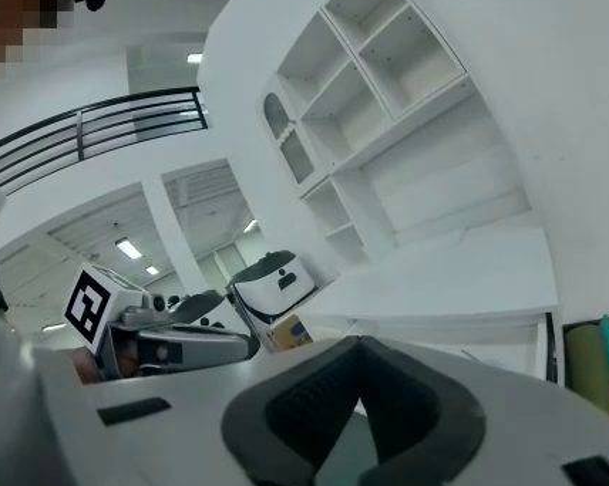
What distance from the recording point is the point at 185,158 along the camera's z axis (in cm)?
228.5

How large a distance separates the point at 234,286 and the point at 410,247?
1347mm

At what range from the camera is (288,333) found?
1275 mm

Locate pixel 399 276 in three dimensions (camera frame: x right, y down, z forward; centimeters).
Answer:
(34.4, 12.8, 73.7)

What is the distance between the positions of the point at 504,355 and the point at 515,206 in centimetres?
62.0

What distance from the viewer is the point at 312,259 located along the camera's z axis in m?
1.872

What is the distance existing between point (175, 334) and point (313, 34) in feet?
3.931

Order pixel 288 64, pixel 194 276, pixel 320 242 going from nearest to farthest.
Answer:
pixel 288 64 < pixel 320 242 < pixel 194 276

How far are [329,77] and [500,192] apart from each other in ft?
3.416

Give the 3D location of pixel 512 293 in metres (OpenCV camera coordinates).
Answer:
(0.405, 0.111, 0.298)

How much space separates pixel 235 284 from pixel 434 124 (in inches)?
65.84

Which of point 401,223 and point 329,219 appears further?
point 329,219

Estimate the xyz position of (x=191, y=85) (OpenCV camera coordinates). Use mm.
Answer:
(-1751, -2191, 2637)

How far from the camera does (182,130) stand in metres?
2.556

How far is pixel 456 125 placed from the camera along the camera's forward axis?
0.648 m

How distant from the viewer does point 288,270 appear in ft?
5.558

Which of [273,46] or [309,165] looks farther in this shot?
[273,46]

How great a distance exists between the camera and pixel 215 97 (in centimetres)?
218.2

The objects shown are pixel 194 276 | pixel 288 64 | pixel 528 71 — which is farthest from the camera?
pixel 194 276

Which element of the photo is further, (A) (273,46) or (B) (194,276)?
(B) (194,276)

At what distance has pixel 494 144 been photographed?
559mm

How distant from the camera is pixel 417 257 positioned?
798 millimetres

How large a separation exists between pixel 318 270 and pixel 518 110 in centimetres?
170.7
